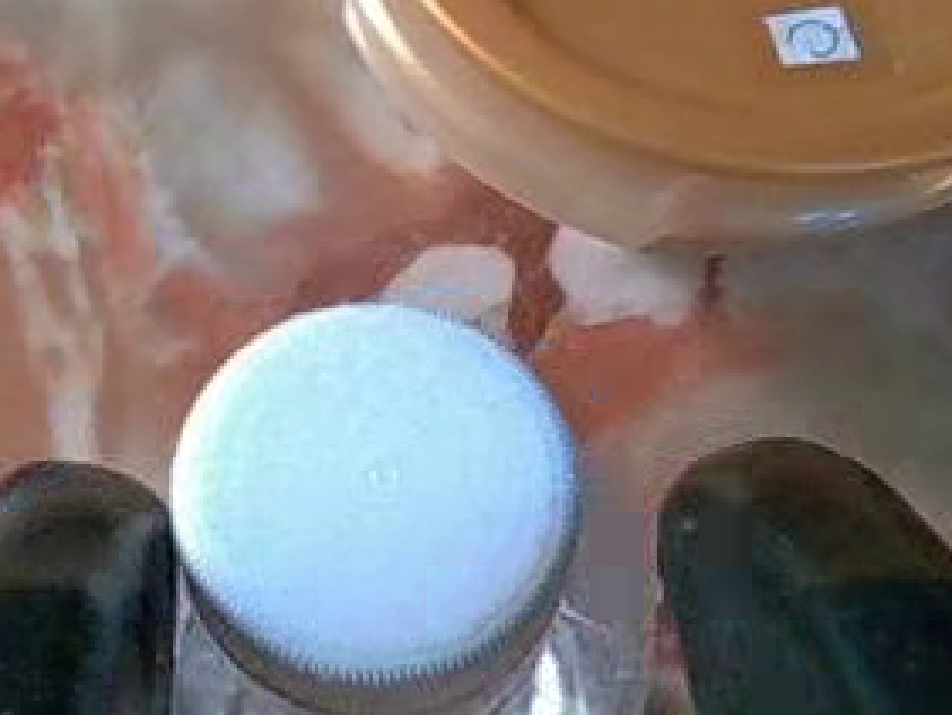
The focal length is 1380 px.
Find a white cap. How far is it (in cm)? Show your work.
Location: (374, 493)
Edge pixels: (174, 511), (577, 511)
Size in the image = 577 - 174 = 403 px
Actual size ≈ 2.8 cm
Distance from the camera = focal length * actual size / size in the image = 1380 * 2.8 / 403 = 9.6 cm
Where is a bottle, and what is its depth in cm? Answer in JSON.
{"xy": [404, 645], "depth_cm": 9.2}
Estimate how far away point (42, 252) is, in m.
0.247
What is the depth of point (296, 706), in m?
0.098
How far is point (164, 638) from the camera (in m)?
0.091
